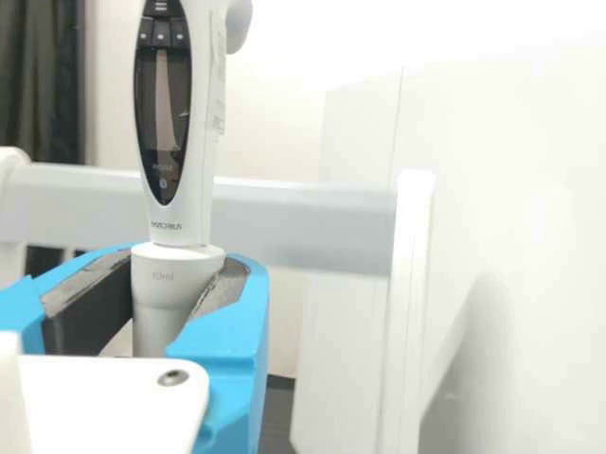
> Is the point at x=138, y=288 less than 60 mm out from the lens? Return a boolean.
false
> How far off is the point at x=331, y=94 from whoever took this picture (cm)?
46.6 cm
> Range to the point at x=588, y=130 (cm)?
20.8 cm
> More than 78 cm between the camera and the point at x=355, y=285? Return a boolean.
false
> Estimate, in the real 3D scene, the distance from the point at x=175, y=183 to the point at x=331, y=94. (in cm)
38.5 cm
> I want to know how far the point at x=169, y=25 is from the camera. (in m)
0.101 m
